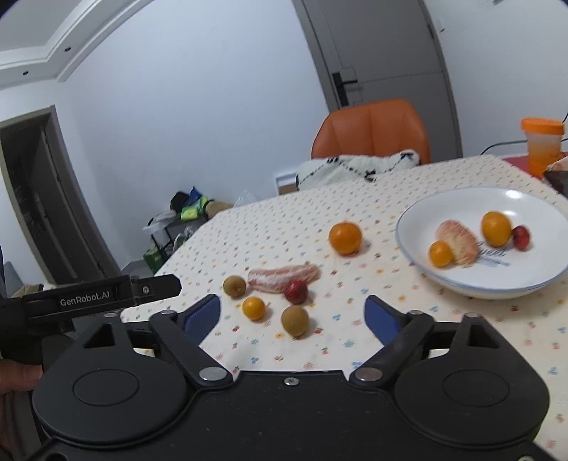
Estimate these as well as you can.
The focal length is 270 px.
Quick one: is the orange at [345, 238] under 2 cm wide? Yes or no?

No.

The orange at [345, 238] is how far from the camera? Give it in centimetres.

30.6 cm.

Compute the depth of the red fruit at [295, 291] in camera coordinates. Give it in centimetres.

25.8 cm.

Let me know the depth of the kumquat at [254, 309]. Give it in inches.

10.0 in.

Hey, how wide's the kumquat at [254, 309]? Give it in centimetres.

2.6 cm.

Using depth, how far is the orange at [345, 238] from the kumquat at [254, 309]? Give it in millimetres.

132 mm.

